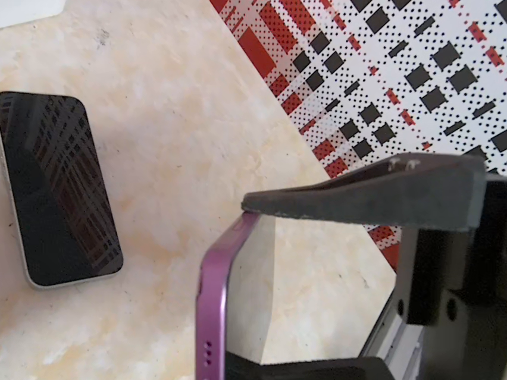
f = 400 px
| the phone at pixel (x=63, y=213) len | 5.7 inches |
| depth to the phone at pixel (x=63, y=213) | 11.6 inches |
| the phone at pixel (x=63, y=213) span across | 2.7 inches |
